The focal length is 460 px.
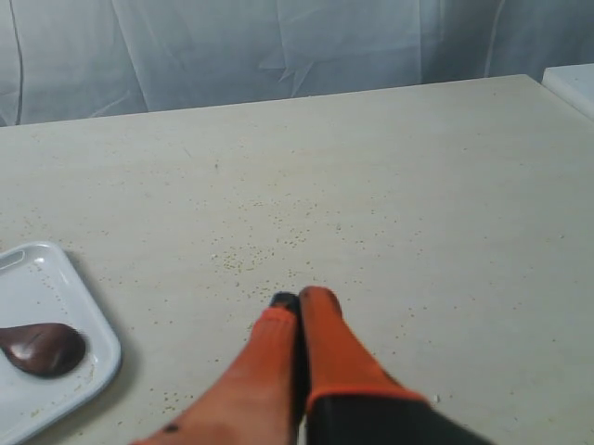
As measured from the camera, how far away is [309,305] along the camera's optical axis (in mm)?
106

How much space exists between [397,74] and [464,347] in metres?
0.547

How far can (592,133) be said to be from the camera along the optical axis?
1.689 feet

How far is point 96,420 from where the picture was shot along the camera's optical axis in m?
0.286

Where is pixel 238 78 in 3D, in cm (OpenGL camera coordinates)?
(-9.5, 20.8, -76.2)

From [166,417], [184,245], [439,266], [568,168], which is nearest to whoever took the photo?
[166,417]

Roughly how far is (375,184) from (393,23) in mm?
355

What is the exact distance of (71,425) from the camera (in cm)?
28.5

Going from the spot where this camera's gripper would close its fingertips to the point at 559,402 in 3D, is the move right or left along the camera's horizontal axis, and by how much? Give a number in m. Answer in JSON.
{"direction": "right", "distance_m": 0.153}

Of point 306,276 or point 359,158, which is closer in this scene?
point 306,276

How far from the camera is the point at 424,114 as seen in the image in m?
0.592

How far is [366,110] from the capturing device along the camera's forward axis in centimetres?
61.7

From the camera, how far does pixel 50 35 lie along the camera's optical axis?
71.6cm

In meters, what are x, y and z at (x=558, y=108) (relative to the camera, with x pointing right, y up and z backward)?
(0.325, 0.118, -0.572)

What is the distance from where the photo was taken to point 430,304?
0.339 m

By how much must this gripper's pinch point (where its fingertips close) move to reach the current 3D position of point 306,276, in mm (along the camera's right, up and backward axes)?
(7, -26, -252)

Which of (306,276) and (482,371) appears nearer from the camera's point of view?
(482,371)

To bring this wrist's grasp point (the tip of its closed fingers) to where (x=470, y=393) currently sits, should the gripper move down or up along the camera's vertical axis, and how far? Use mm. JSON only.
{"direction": "down", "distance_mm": 82}

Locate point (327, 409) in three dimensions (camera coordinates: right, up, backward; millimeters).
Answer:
(5, -30, -68)

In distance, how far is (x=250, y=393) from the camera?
0.073m

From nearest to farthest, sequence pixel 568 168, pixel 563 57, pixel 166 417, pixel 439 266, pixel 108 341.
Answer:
pixel 166 417 < pixel 108 341 < pixel 439 266 < pixel 568 168 < pixel 563 57

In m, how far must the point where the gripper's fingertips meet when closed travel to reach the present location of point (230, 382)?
0.045

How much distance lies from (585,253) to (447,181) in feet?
0.454

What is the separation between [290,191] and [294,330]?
1.246 feet

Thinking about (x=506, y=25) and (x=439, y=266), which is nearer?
(x=439, y=266)

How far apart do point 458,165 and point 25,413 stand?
16.95 inches

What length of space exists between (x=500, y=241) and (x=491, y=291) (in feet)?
0.197
